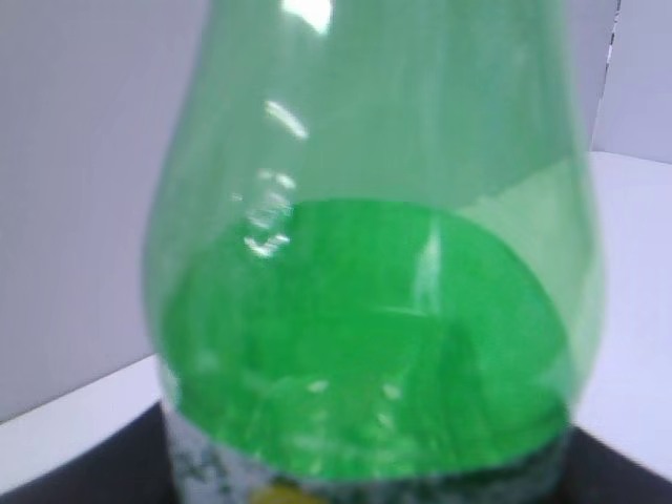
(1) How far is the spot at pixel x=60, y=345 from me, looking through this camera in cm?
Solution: 27.2
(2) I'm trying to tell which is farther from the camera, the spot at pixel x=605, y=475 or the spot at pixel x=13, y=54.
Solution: spot at pixel x=13, y=54
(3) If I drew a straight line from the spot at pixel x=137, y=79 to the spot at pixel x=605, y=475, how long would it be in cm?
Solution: 27.2
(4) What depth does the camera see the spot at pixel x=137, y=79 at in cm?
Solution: 27.1
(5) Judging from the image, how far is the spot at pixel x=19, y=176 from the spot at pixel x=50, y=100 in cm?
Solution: 3.9
